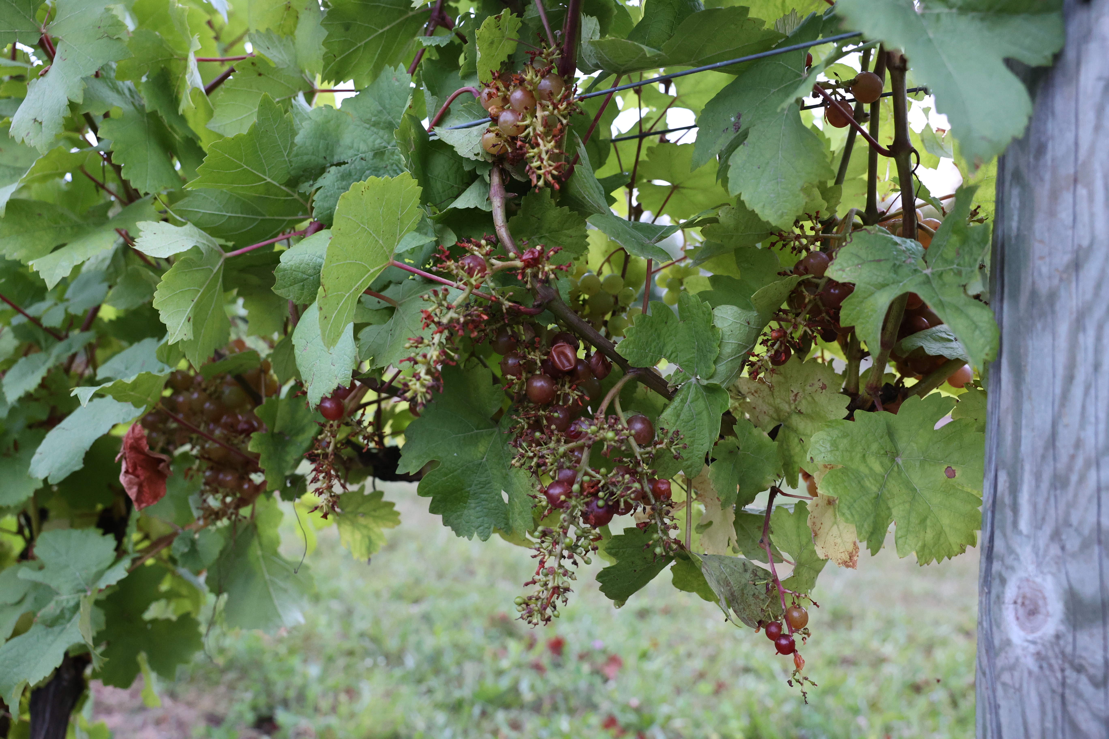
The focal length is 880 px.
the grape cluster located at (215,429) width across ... 5.2 inches
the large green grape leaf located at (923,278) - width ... 4.9 inches
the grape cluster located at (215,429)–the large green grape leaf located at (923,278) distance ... 29.2 inches
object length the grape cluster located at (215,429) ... 7.4 inches
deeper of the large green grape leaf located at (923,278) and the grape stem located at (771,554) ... the grape stem
